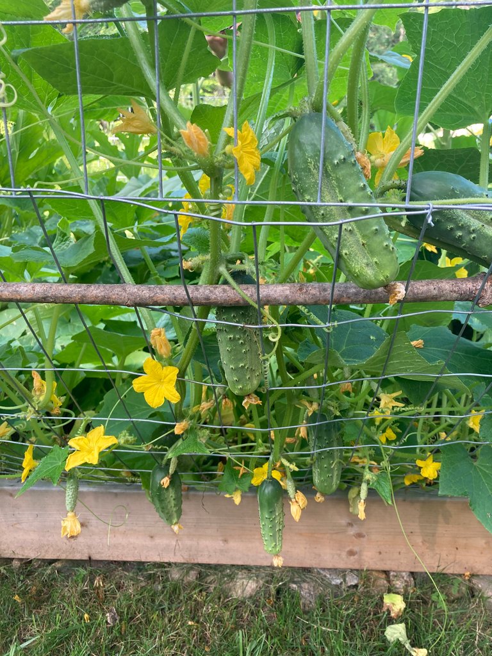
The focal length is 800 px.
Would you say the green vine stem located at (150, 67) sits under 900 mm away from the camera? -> Yes.
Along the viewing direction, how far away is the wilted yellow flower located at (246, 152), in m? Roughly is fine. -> Around 0.50 m.
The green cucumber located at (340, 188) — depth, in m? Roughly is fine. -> Around 0.51 m.
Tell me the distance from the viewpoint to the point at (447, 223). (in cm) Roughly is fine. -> Around 53 cm.
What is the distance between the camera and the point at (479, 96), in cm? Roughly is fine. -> Around 61 cm.
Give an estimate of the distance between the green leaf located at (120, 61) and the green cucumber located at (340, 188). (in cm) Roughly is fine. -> Around 17 cm.
